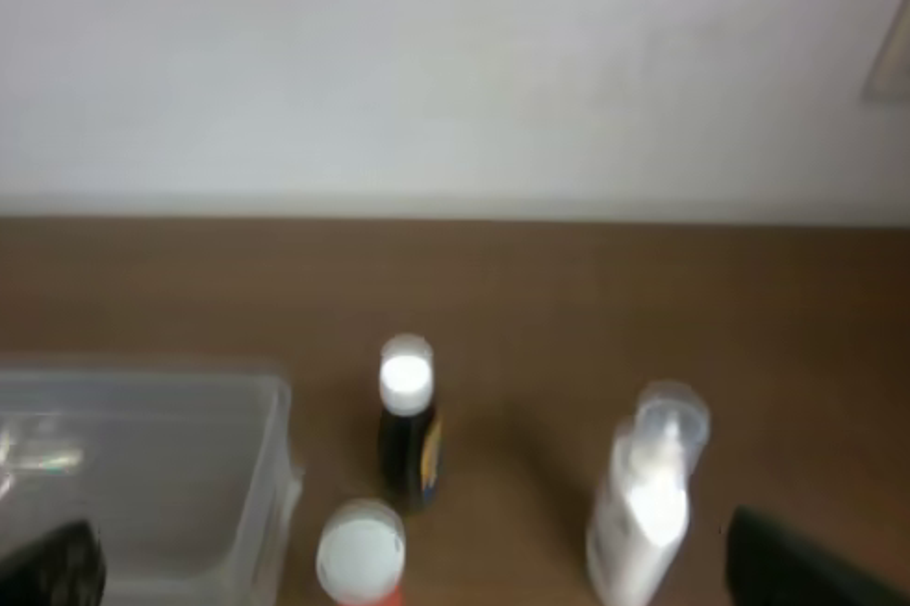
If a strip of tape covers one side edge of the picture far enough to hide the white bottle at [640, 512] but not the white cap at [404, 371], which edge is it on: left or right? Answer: right
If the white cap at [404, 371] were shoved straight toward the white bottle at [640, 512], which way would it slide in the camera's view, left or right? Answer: right
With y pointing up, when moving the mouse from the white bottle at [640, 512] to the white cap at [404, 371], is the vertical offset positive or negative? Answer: positive
